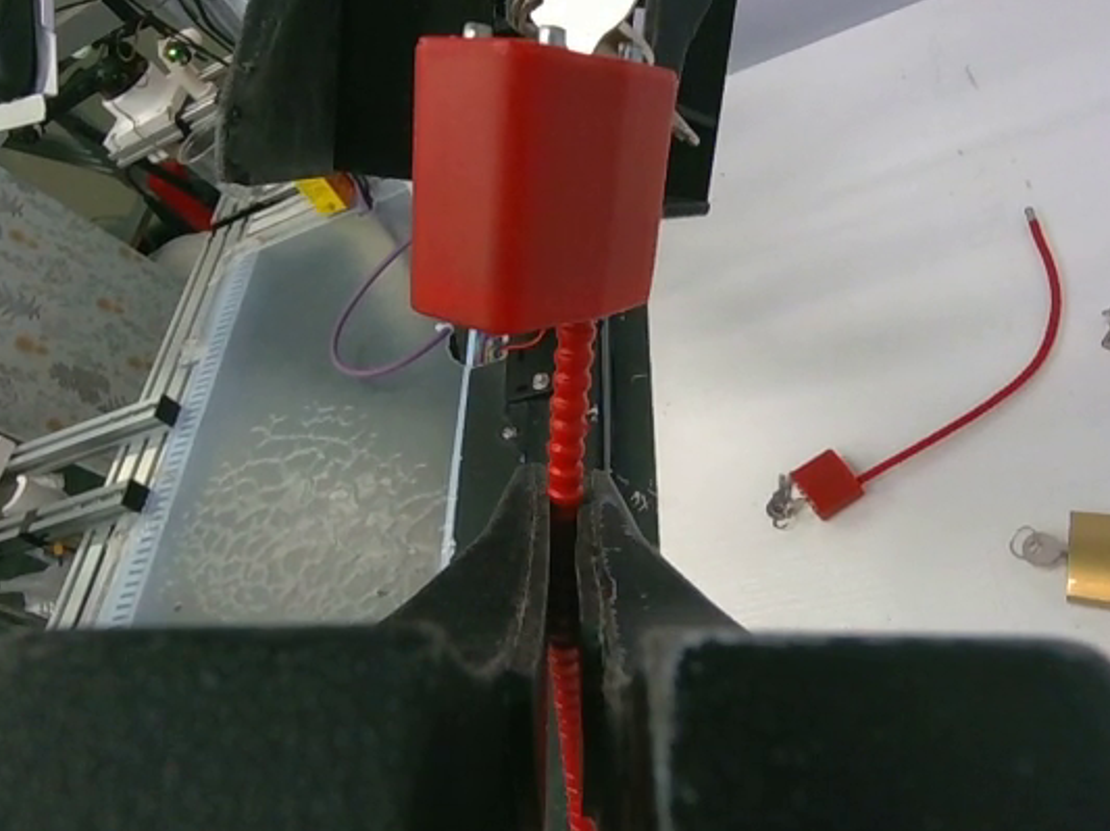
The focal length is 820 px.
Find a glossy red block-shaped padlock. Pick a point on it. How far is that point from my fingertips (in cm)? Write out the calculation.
Where the fingertips would meet: pixel (570, 490), depth ≈ 14.9 cm
Glossy red block-shaped padlock: pixel (540, 140), depth ≈ 9.3 cm
Forward = object depth − fingertip depth = 9.3 − 14.9 = -5.6 cm
Right of the fingertips ≈ -0.3 cm
Down from the fingertips ≈ -4.7 cm
Straight-line distance = √(forward² + right² + down²) = √((-5.6)² + (-0.3)² + (-4.7)²) = 7.3 cm
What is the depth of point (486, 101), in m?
0.091
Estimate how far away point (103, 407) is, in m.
2.187
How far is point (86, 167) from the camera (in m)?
2.705
